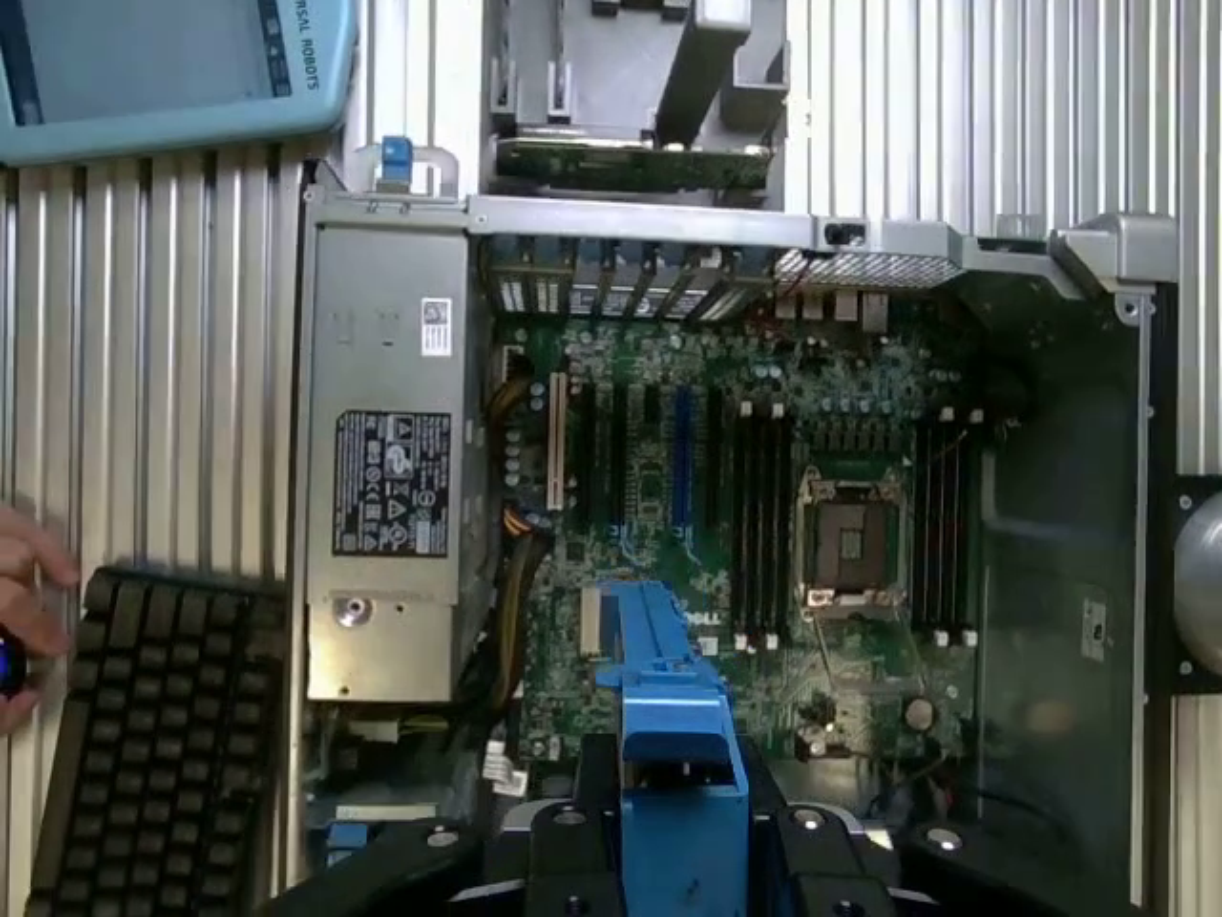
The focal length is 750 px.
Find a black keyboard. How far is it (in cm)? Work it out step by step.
Location: (153, 736)
Endpoints: (59, 734), (269, 768)
Apparent span = sqrt((269 - 59)^2 + (768 - 734)^2) = 213 px
Real span: about 12.3 cm
Depth = focal length * real span / apparent span = 750 * 12.3 / 213 = 43.3 cm
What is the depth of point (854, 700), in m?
0.50
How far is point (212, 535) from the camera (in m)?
0.48
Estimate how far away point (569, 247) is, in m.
0.35
